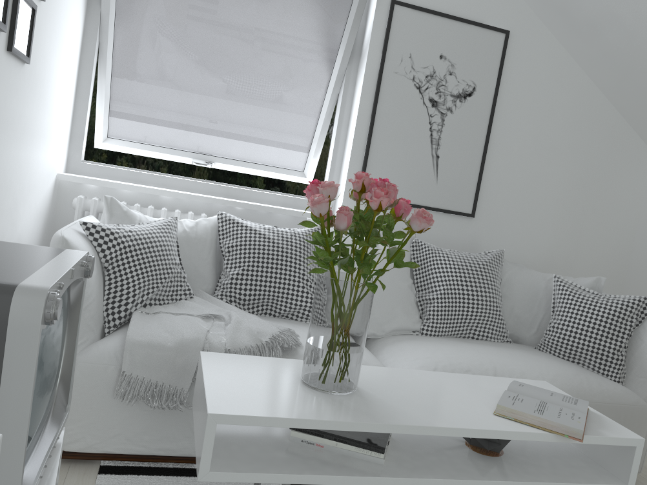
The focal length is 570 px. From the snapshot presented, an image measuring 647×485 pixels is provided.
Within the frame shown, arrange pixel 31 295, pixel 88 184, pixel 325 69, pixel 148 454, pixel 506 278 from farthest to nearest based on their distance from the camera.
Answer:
pixel 325 69, pixel 506 278, pixel 88 184, pixel 148 454, pixel 31 295

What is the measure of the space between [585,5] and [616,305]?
5.05 ft

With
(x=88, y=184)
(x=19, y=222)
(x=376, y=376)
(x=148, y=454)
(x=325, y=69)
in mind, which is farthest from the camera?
(x=325, y=69)

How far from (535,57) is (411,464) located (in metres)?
2.64

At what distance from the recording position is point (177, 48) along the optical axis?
3.03m

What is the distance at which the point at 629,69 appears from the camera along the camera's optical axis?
3.10m

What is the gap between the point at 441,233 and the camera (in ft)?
10.8

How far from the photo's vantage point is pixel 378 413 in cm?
145

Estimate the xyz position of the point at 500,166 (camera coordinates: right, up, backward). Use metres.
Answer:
(1.03, 0.44, -3.34)

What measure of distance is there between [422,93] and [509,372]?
158 cm

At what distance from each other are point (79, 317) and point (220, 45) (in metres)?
2.25

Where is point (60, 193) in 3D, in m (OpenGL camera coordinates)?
(-1.28, 0.24, -2.78)

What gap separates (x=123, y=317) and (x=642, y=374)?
7.28 ft

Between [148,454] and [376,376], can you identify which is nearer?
[376,376]

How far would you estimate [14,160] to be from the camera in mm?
1967

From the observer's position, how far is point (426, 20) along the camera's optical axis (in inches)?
122

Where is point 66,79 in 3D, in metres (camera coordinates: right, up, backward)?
(-1.17, 0.75, -2.61)

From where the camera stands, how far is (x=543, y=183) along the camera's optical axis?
11.2 feet

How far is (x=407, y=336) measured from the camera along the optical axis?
2626 millimetres

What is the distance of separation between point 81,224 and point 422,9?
2.10 m

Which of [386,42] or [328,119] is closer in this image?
[386,42]

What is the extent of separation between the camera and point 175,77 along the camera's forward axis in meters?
3.12

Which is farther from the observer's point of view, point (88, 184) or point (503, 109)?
point (503, 109)
